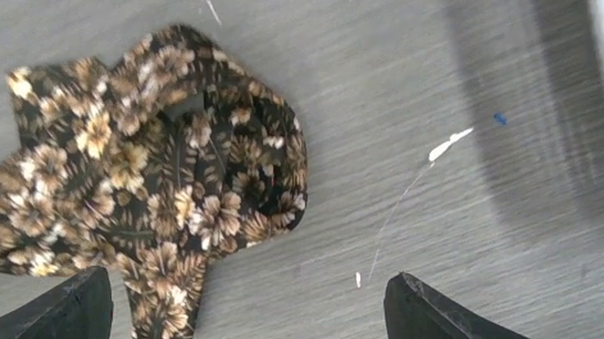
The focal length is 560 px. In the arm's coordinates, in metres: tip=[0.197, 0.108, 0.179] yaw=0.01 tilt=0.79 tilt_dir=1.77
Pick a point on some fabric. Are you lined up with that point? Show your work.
Fabric: at (139, 191)
Spot straight below the gripper: (308, 219)
Offset right in the picture ≈ -0.091 m
Offset up in the picture ≈ 0.017 m
Picture right, in the arm's axes = (cos(yaw), sin(yaw)) = (cos(0.01), sin(0.01)) = (1.000, 0.010)
Picture up, in the arm's axes = (-sin(yaw), cos(yaw)) = (-0.010, 1.000)
Move = offset right × picture right + offset up × picture up = -0.091 × (1.000, 0.010) + 0.017 × (-0.010, 1.000) = (-0.091, 0.016) m
Target = tip + move = (0.197, 0.108) + (-0.091, 0.016) = (0.106, 0.124) m
Length of the move = √((-0.091)² + 0.016²) = 0.092 m
Lined up (within 0.02 m)? 0.092 ≥ 0.02, so no
